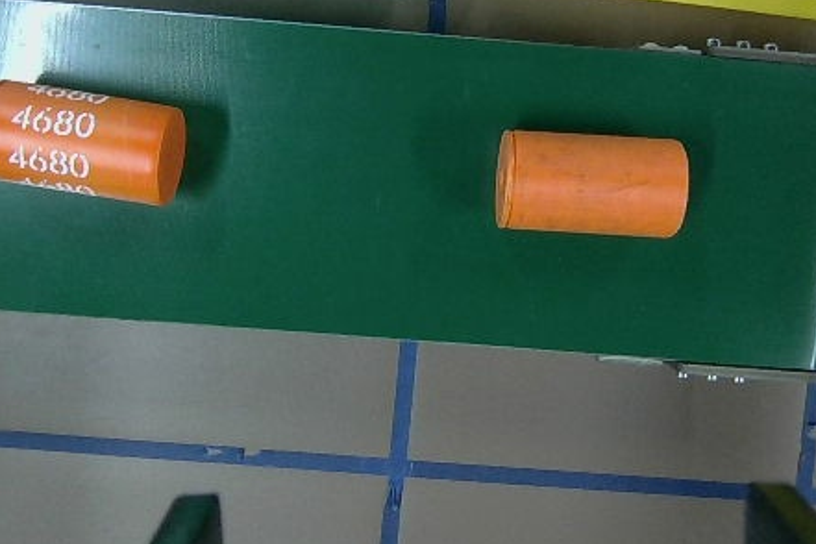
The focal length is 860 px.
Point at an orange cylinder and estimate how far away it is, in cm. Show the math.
Location: (50, 137)
Edge pixels: (71, 190), (88, 94)
Size in pixels = sqrt((88 - 71)**2 + (190 - 94)**2) = 97 px
Actual size ~ 4.5 cm
Depth = focal length * actual size / size in pixels = 860 * 4.5 / 97 = 39.9 cm
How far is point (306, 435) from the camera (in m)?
0.50
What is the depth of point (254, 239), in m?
0.42
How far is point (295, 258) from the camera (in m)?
0.42
